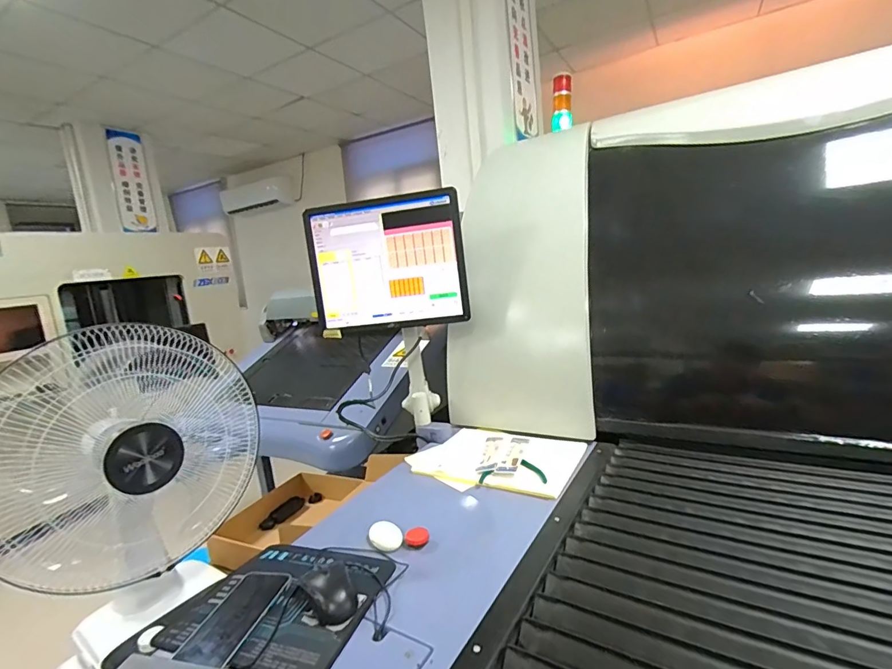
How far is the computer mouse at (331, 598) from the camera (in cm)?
59.6
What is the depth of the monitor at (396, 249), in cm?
108.7
